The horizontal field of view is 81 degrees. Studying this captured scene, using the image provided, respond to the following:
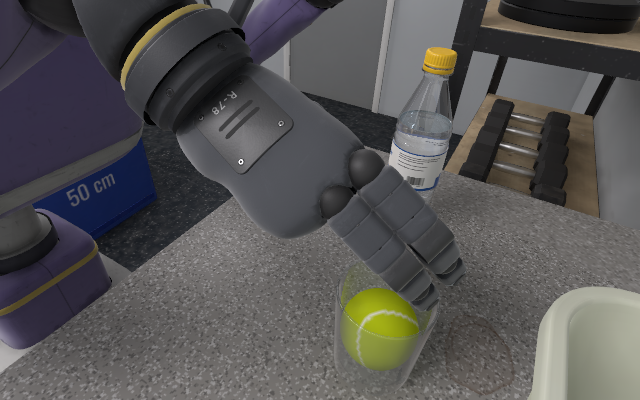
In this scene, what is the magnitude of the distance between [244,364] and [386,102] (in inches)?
110.43

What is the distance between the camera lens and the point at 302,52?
3.064 m

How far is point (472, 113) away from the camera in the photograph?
263.8cm

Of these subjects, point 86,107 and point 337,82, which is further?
point 337,82

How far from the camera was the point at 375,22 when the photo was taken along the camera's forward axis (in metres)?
2.653

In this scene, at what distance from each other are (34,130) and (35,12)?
0.357 meters

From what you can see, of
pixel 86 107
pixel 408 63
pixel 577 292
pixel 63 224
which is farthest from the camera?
pixel 408 63

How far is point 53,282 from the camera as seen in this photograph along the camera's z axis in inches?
25.08

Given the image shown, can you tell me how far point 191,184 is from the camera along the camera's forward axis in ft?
6.860

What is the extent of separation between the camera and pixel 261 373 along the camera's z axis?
0.325 meters

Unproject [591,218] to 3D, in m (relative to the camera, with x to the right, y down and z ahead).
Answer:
(0.383, 0.026, 0.527)

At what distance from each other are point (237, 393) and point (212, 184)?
6.187ft

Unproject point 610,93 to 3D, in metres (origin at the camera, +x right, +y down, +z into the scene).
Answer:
(1.165, -0.427, 1.497)

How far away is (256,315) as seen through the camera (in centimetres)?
37.2

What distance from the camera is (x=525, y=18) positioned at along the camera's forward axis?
2.162 feet

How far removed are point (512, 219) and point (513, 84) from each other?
2.279 metres

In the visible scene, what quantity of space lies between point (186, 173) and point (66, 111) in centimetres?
176.2

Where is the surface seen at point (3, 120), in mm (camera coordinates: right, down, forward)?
(-354, -89, 417)

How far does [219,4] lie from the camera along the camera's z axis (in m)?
3.225

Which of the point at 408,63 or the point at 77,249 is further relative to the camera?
the point at 408,63

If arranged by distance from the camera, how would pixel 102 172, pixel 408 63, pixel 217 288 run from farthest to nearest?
pixel 408 63 → pixel 102 172 → pixel 217 288

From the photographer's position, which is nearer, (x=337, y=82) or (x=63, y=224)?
(x=63, y=224)

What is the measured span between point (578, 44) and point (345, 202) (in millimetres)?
625
